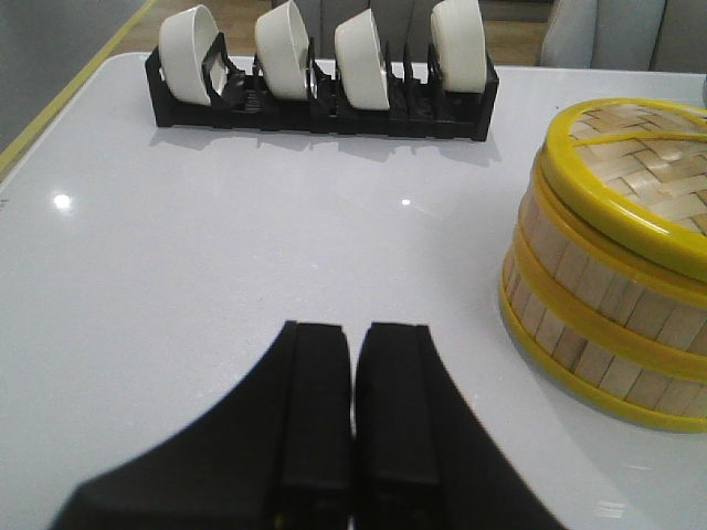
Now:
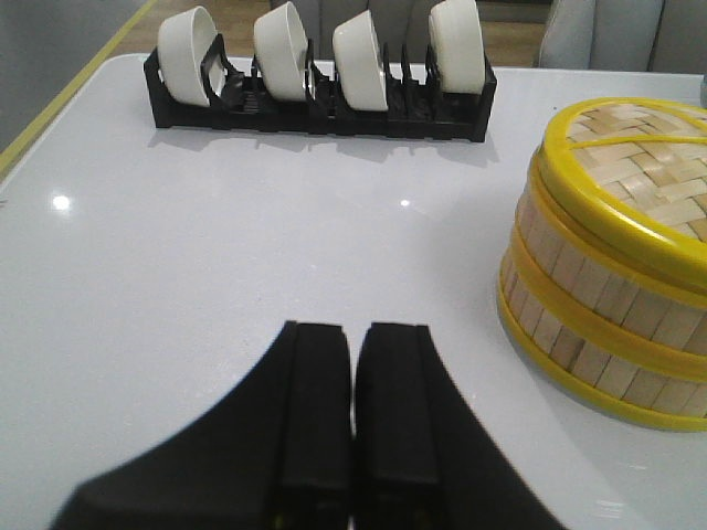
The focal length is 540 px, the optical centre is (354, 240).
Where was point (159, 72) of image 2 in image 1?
[160, 70]
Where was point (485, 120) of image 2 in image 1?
[487, 119]
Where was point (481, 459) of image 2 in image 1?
on the gripper
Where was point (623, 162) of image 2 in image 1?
[626, 159]
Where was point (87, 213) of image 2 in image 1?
[88, 212]
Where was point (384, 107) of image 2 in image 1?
[386, 106]
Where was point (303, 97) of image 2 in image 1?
[304, 96]
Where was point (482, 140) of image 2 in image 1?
[483, 139]
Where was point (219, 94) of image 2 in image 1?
[220, 93]
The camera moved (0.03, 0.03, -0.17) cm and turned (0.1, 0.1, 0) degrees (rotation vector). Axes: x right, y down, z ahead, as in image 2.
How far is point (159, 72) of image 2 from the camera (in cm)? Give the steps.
Same point in image 1: (160, 70)
Lens distortion: small
Corrected for the turn = (160, 70) rotated by (-0.1, -0.1, 0) degrees = (159, 71)
Disparity in y = 71 - 72 = -1 px, too small to triangulate
Depth ≈ 63.8 cm
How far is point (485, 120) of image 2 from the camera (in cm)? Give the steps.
Same point in image 1: (487, 119)
Lens distortion: small
Corrected for the turn = (487, 119) rotated by (-0.1, -0.1, 0) degrees = (486, 120)
Disparity in x = 486 - 485 = 1 px, too small to triangulate
Depth ≈ 65.4 cm
